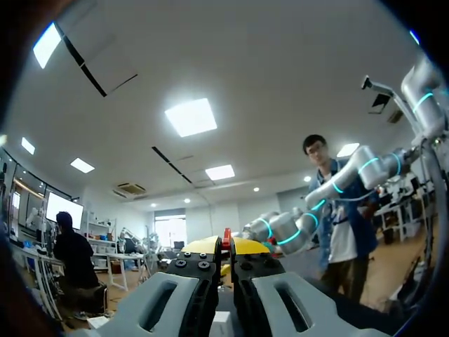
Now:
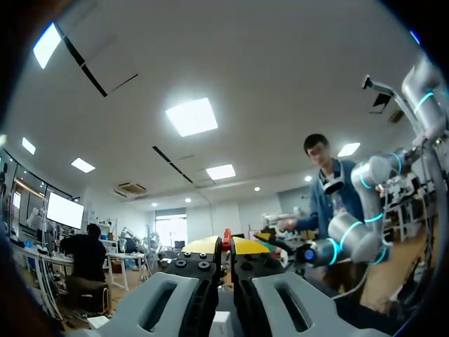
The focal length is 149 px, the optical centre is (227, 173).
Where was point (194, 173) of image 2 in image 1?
[193, 173]
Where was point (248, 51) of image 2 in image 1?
[248, 52]
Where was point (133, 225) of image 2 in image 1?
[132, 225]
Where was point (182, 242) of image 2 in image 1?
[182, 242]
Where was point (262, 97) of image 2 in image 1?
[261, 97]
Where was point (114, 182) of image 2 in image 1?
[113, 182]
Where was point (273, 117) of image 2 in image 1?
[272, 117]
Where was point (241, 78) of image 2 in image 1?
[241, 79]
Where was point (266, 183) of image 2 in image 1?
[265, 183]
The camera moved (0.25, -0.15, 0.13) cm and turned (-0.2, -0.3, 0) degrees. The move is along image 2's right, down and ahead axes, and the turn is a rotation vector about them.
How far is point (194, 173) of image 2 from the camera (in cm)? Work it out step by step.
In image 1: (193, 173)
Lens distortion: small
With the camera's turn undone = (193, 173) rotated by (0.2, 0.3, 0) degrees = (194, 172)
Disparity in y = 172 − 173 = -1 px, too small to triangulate
Depth by eye ≈ 341.4 cm
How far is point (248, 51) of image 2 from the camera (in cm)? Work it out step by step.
In image 1: (248, 52)
Lens distortion: too large to triangulate
Depth by eye ≈ 113.4 cm
